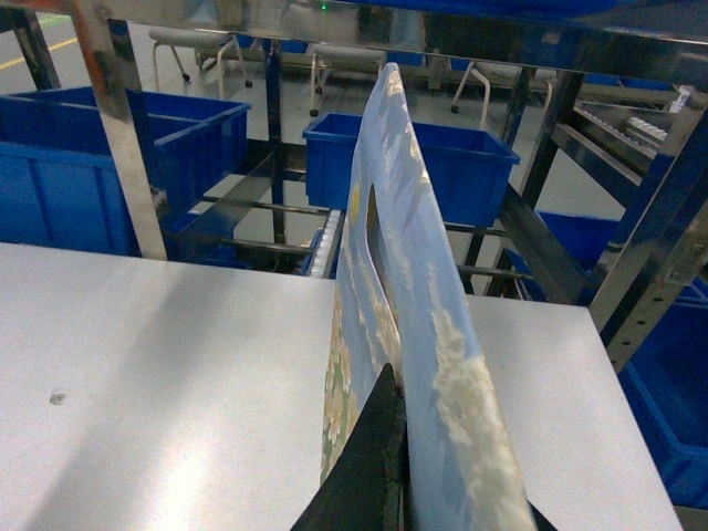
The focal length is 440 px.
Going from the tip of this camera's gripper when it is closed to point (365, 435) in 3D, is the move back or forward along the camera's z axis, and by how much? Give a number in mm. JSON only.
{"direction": "back", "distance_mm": 27}

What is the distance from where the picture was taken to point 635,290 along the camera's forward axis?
66.0cm

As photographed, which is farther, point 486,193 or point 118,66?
point 486,193

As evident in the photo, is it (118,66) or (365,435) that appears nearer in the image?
(365,435)

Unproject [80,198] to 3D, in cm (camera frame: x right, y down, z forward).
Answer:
(-42.6, -11.1, 66.5)

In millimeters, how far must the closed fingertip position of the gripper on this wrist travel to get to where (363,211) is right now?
48

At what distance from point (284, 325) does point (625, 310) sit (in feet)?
1.699

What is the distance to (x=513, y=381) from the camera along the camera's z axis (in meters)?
0.527

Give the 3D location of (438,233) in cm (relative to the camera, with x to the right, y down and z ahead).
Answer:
(1.3, -0.7, 8.0)

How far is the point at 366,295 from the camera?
0.119m

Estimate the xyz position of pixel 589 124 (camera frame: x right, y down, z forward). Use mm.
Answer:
(528, -347, 1039)

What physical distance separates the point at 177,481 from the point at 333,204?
0.738 meters

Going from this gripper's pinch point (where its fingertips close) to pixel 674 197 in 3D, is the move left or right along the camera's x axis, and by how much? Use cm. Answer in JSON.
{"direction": "right", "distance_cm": 35.7}

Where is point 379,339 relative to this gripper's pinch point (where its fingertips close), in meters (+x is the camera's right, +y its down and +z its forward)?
(-0.005, -0.007, 0.004)

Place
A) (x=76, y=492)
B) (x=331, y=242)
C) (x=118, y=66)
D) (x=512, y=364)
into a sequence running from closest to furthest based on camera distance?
(x=76, y=492) → (x=118, y=66) → (x=512, y=364) → (x=331, y=242)

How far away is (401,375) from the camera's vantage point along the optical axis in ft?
0.285

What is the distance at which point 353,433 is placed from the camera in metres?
0.075

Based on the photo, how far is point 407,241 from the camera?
0.275 ft

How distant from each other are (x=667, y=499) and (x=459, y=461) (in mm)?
504

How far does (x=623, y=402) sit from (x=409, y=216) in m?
0.544

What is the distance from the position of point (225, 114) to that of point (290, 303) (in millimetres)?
673

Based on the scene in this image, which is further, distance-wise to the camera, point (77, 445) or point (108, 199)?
point (108, 199)

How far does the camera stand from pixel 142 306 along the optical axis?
0.563 meters

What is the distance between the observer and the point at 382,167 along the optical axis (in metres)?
0.105

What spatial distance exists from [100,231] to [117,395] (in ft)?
1.106

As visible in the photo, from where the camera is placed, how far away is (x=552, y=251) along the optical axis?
86.5cm

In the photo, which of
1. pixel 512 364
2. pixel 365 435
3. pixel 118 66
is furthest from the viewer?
pixel 512 364
